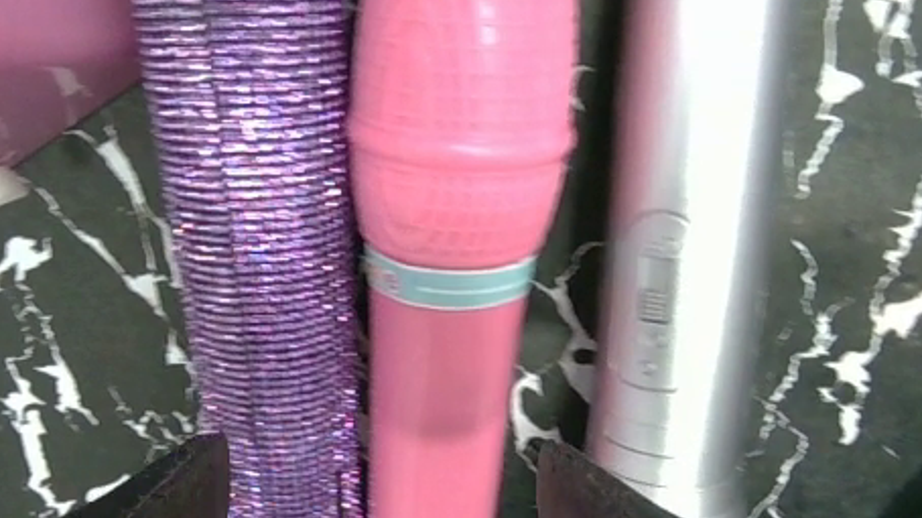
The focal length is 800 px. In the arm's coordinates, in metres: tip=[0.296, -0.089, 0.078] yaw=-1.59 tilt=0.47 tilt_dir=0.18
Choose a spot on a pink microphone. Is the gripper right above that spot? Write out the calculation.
Pink microphone: at (468, 31)
Spot straight below the gripper: (396, 389)
Error right in the image ≈ 0.013 m
Error up in the image ≈ 0.074 m
Image right, in the arm's axes = (cos(yaw), sin(yaw)) = (cos(-1.59), sin(-1.59)) = (-0.019, -1.000)
Image up, in the arm's axes = (-sin(yaw), cos(yaw)) = (1.000, -0.019)
Move = error right * image right + error up * image up = 0.013 * (-0.019, -1.000) + 0.074 * (1.000, -0.019) = (0.074, -0.014) m
Goal = tip + move = (0.296, -0.089) + (0.074, -0.014) = (0.370, -0.103) m
Distance to move = sqrt(0.074^2 + (-0.014)^2) = 0.075 m
Lined up (within 0.02 m)? 0.075 >= 0.02, so no
